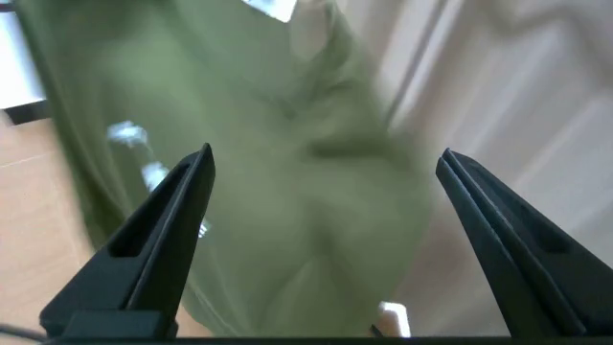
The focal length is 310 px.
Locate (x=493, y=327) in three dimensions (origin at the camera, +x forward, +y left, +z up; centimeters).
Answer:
(84.0, -50.6, -41.0)

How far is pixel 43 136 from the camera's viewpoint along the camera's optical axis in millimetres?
1428

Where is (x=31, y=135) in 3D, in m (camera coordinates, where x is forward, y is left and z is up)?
(1.418, 1.257, 0.180)

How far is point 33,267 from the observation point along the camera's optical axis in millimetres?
1073

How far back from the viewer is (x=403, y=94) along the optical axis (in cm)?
68.8

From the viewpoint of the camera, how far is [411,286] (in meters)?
1.04

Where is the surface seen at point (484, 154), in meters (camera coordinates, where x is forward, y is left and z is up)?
(0.627, -0.357, 0.040)

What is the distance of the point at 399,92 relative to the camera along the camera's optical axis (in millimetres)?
689

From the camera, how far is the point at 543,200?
583 mm

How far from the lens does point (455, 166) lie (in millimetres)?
166

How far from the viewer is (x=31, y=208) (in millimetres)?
1206

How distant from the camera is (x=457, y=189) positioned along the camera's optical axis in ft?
0.50
